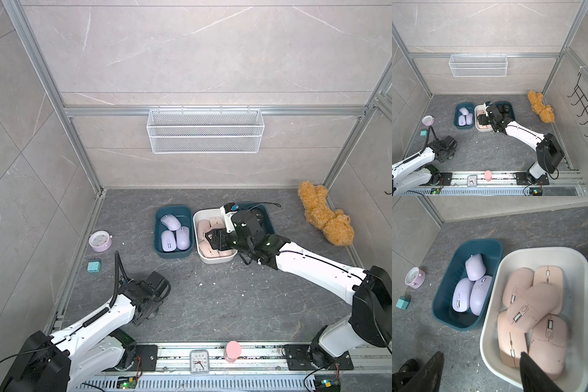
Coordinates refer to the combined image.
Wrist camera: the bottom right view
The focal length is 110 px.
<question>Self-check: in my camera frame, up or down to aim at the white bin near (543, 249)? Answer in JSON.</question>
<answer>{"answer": "up"}</answer>
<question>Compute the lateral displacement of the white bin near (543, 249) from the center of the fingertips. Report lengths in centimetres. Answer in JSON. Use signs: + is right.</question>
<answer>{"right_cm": 12.6}</answer>
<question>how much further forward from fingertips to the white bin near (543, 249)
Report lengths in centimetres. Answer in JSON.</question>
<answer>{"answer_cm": 18.3}</answer>
